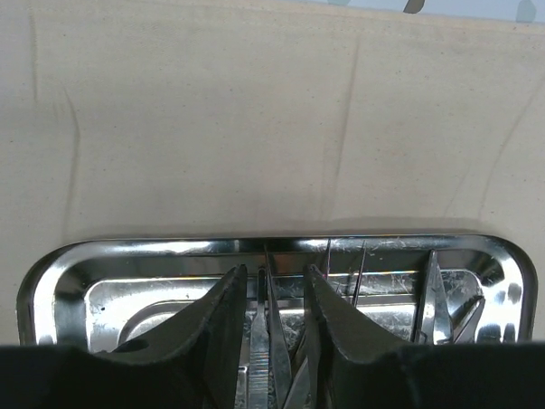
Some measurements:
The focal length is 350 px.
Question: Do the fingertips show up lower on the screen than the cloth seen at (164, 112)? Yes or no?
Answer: Yes.

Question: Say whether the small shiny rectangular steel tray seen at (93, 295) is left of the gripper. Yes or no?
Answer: yes

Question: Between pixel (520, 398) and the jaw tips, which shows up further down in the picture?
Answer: Pixel (520, 398).

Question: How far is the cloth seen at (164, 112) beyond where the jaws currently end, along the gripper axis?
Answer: Roughly 57 millimetres.

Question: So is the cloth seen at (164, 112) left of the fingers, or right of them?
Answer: left

